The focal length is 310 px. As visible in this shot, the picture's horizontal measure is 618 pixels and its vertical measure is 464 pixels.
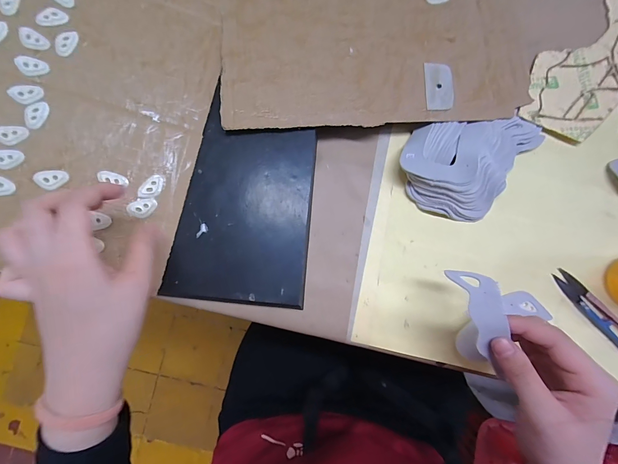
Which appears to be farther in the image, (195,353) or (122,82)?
(195,353)

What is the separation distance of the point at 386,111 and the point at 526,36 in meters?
0.191

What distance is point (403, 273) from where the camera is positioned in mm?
312

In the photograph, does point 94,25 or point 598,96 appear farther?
point 598,96

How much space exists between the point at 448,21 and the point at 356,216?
23.5cm

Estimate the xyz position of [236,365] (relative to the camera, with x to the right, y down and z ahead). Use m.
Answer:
(-0.115, 0.212, 0.486)

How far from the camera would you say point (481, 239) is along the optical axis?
0.315 meters

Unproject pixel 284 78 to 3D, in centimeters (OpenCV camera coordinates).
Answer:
(-2.5, -15.5, 31.0)

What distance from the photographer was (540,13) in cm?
34.6

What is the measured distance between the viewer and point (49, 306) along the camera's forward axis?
0.661 feet

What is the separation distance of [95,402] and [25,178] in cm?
20.5

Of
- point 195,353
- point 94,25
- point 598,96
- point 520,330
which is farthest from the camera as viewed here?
point 195,353

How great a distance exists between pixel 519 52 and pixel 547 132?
0.094 metres

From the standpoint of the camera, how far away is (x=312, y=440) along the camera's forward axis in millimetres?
352

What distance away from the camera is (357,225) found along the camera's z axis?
1.053 feet

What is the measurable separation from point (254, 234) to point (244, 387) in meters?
0.296

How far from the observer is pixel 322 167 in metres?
0.327

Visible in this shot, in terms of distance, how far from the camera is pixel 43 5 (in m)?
0.280

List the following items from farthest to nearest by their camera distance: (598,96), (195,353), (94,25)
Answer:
(195,353), (598,96), (94,25)

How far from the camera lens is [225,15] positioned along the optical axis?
318 millimetres

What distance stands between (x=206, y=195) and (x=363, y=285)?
18.0cm

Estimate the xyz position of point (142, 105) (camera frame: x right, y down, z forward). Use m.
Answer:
(-0.161, -0.122, 0.296)

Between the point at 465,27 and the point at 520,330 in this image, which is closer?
the point at 520,330
